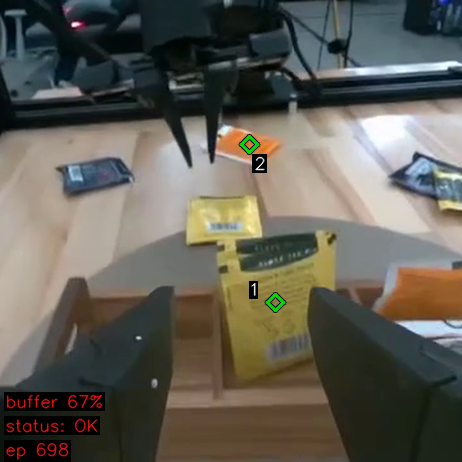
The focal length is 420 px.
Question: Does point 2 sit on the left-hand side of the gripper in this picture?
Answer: No

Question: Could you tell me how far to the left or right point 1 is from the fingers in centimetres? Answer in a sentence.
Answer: The side offset from the fingertips to point 1 works out to 2.6cm right.

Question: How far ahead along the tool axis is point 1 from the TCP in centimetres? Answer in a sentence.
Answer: The forward distance from the fingertips along the gripper's pointing direction to point 1 is 10.0cm.

